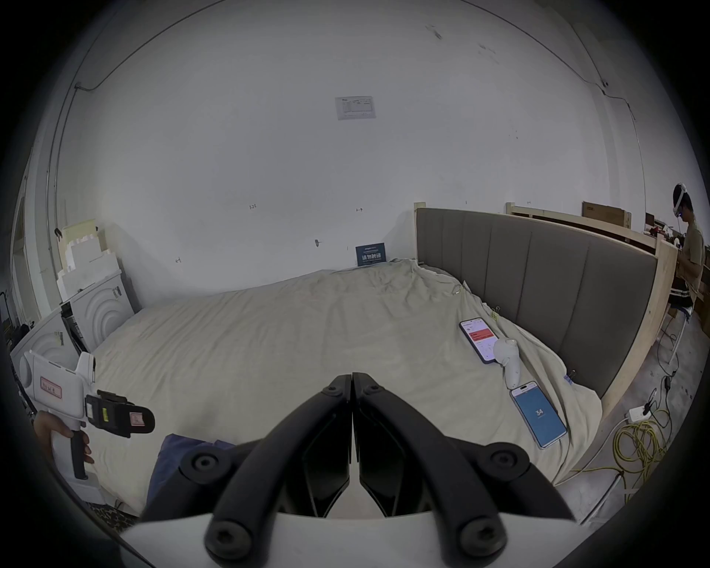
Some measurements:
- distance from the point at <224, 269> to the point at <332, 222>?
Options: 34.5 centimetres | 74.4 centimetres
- 74.4 centimetres
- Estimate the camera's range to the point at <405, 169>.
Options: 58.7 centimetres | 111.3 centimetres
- 111.3 centimetres
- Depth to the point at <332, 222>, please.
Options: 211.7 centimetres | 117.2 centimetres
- 117.2 centimetres
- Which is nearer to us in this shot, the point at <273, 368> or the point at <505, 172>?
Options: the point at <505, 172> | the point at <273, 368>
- the point at <273, 368>
